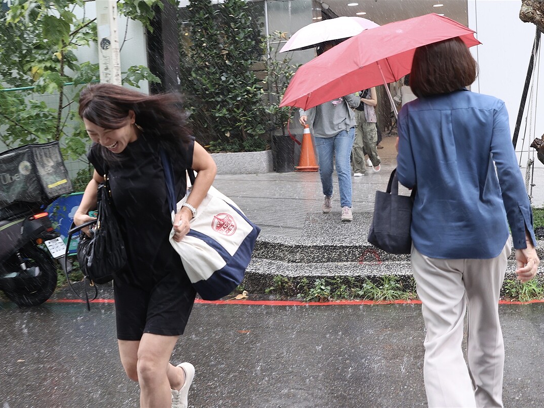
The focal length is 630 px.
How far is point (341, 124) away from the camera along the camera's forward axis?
699 cm

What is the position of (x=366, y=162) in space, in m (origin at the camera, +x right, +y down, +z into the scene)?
(1.91, -0.83, 12.75)

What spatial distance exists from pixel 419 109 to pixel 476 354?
44.4 inches

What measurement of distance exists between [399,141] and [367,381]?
5.42ft

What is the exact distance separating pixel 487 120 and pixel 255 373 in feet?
7.28

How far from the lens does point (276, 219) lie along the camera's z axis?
7.54 m

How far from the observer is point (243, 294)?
5761 millimetres

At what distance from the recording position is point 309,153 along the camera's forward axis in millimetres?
12141

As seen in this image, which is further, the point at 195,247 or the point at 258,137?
the point at 258,137

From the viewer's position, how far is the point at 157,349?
2.68 meters

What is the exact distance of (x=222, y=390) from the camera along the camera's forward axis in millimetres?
3785

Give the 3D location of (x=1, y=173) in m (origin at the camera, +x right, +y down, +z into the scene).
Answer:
(-2.29, -0.26, 5.37)

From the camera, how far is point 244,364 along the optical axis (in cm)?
415

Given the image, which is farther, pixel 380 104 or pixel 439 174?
pixel 380 104

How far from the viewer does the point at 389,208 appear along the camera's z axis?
2.84m

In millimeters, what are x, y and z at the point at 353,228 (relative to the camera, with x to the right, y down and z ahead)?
(865, 262, 6724)

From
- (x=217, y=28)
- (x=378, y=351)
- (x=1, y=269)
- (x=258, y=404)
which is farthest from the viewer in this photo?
(x=217, y=28)

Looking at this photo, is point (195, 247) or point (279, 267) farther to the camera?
point (279, 267)

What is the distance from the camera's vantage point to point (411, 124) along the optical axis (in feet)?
8.97

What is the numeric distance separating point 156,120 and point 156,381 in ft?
3.67

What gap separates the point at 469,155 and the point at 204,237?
1.19 metres

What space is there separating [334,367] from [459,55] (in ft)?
7.05

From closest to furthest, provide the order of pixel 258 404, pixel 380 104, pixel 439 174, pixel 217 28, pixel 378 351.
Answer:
pixel 439 174 < pixel 258 404 < pixel 378 351 < pixel 217 28 < pixel 380 104
